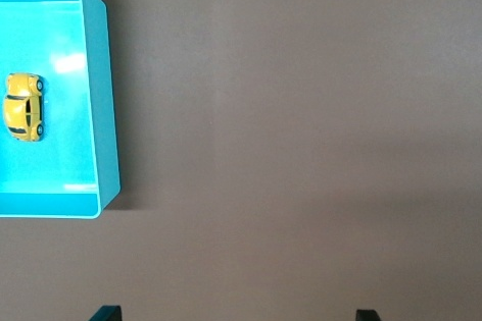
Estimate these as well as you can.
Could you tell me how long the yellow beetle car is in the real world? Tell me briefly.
The longest measurement of the yellow beetle car is around 102 mm.
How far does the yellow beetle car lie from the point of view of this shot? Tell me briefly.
In this image, the depth of the yellow beetle car is roughly 597 mm.
